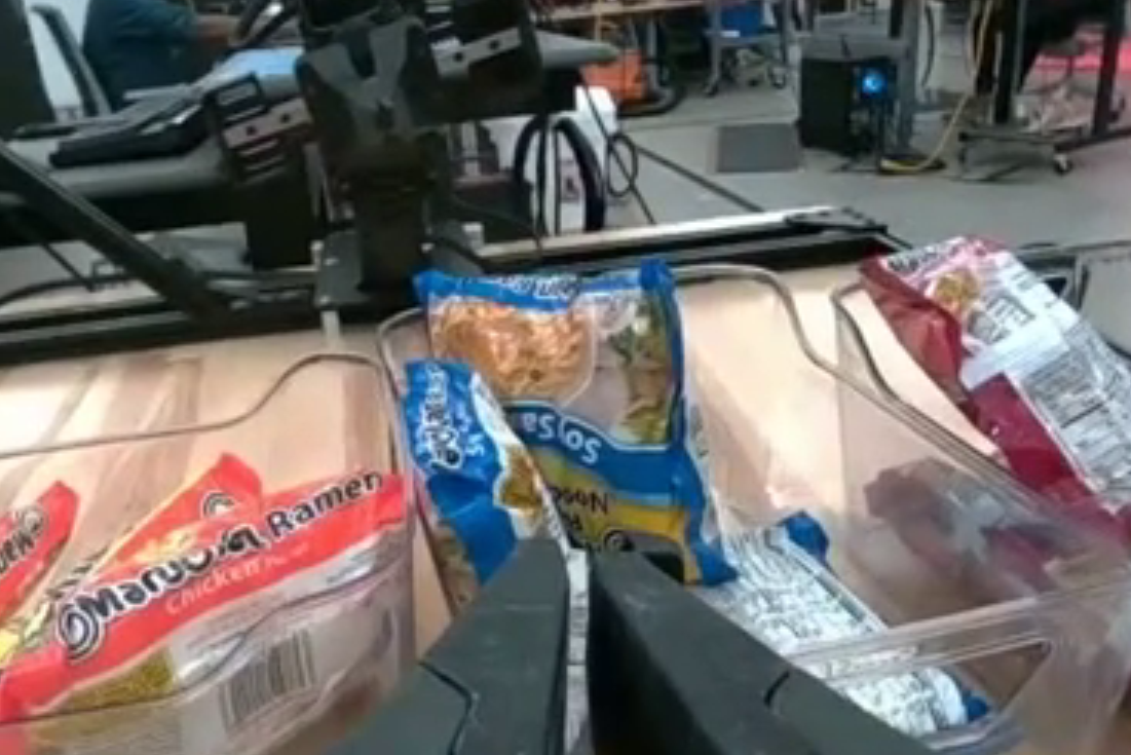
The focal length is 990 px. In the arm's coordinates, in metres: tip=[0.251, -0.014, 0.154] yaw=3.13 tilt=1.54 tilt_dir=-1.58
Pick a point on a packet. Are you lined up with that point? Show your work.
Packet: at (1080, 426)
Spot straight below the gripper: below the picture
Gap right in the picture ≈ 0.155 m
Gap up in the picture ≈ 0.170 m
Picture right, in the arm's axes = (cos(yaw), sin(yaw)) = (cos(3.13), sin(3.13)) = (-1.000, 0.012)
Picture up, in the arm's axes = (-sin(yaw), cos(yaw)) = (-0.012, -1.000)
Move = gap right × picture right + gap up × picture up = 0.155 × (-1.000, 0.012) + 0.170 × (-0.012, -1.000) = (-0.157, -0.168) m
Target = tip + move = (0.251, -0.014) + (-0.157, -0.168) = (0.094, -0.182) m
Length of the move = √((-0.157)² + (-0.168)²) = 0.230 m
Lined up (within 0.02 m)? 0.230 ≥ 0.02, so no
